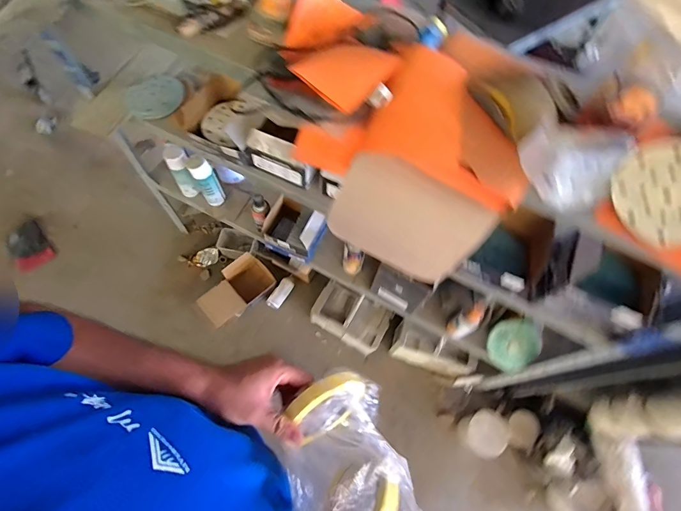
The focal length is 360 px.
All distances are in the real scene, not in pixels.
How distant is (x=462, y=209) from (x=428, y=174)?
0.070 metres

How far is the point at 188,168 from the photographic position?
1.136 metres

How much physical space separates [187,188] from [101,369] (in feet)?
3.411

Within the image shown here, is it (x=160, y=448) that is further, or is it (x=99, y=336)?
(x=99, y=336)

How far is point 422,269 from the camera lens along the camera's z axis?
2.015ft

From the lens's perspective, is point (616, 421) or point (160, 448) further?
point (616, 421)

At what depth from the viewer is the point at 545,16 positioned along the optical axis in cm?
206.1

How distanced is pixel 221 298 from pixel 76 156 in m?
1.160

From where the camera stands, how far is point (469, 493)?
1291mm

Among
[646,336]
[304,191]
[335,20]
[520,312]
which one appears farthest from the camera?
[520,312]

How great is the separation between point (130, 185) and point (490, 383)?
6.043 ft

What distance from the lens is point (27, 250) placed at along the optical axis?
157.3 cm

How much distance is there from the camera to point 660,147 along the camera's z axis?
50.2 cm

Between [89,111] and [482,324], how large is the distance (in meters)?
1.282

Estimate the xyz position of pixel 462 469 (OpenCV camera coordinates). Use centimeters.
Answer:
(45.0, 78.9, 131.8)

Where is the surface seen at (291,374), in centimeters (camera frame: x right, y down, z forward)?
(-5.5, 13.4, 40.3)

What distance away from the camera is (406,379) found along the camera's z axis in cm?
140.5

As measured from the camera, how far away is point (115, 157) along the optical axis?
1.823m

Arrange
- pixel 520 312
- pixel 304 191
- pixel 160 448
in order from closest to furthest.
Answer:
pixel 160 448 → pixel 304 191 → pixel 520 312

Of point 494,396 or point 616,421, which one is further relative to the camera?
point 494,396

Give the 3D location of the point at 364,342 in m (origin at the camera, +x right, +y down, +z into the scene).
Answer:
(0.090, 0.328, 1.347)

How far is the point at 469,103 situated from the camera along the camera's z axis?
53.7cm

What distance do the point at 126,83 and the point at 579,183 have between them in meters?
1.133
